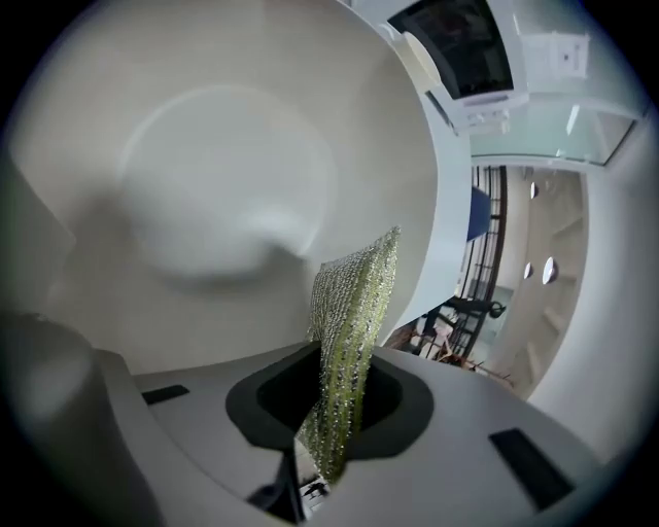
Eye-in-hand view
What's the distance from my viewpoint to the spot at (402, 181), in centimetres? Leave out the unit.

14.4

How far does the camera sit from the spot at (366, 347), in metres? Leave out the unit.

0.070

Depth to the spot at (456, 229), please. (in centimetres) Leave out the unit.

49.0

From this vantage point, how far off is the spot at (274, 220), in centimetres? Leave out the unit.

13.6

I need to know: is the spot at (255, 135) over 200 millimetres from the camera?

no

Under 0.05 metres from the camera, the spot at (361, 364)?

no

